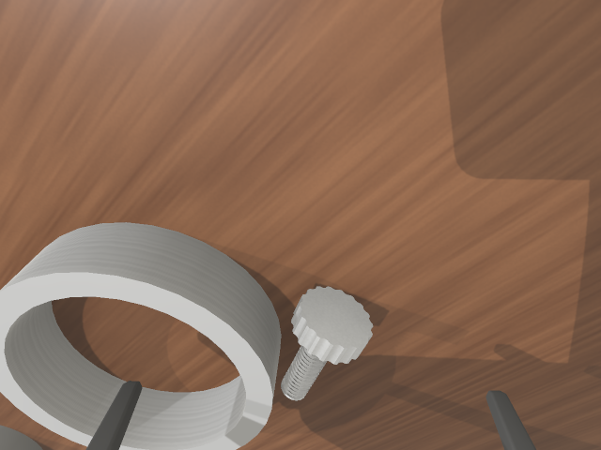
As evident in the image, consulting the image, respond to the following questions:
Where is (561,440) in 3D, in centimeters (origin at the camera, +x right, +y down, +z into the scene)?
(10.9, 9.0, 16.6)

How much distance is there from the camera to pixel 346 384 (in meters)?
0.16

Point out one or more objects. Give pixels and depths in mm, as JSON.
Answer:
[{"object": "bolt", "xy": [324, 337], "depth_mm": 111}]

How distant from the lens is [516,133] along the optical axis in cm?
9.9

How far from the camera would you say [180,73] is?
0.317 ft

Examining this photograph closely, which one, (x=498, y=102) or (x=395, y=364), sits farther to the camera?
(x=395, y=364)

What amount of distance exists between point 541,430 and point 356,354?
106mm

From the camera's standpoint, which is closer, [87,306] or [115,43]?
[115,43]

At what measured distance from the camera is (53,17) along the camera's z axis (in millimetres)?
92

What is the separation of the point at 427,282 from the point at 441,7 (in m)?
0.08

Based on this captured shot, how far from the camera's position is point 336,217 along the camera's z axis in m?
0.12

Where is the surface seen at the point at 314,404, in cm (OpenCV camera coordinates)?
(0.6, 7.5, 16.5)

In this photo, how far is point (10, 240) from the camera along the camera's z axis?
12.8 cm

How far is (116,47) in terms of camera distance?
0.09 m

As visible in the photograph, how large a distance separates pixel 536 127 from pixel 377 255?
0.05 m

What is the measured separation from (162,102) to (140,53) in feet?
0.04

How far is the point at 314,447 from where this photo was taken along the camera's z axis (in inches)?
7.18
